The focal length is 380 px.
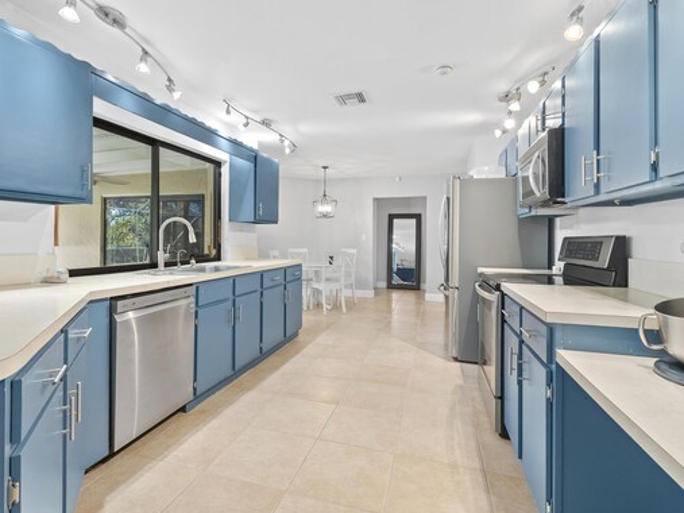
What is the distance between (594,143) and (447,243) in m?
2.28

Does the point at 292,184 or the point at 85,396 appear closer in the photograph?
the point at 85,396

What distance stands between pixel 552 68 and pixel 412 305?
4.61m

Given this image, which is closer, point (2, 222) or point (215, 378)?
point (2, 222)

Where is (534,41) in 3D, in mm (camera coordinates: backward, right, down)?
(-2501, 1256, -1413)

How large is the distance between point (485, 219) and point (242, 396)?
264 cm

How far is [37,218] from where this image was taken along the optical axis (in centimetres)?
207

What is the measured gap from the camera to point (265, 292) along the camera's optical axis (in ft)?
11.8

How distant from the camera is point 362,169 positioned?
23.7 feet

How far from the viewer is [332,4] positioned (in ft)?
6.83

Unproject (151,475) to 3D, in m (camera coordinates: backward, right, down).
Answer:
(-1.87, -0.95, 1.09)

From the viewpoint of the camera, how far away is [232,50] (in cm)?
257

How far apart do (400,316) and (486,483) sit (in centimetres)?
402

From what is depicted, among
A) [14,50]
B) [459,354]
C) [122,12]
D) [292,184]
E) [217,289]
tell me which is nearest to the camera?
[14,50]

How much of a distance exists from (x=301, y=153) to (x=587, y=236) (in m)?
4.34

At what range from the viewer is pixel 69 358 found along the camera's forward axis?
1.40 m

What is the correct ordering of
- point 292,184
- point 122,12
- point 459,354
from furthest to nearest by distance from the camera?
1. point 292,184
2. point 459,354
3. point 122,12

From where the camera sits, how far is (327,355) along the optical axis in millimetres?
3898

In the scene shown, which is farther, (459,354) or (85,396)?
(459,354)

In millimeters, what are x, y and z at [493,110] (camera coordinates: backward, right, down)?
(-3836, 1507, -1476)

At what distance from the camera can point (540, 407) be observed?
160 centimetres

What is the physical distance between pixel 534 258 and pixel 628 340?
94.5 inches

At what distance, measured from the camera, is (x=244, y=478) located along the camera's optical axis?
1884 mm
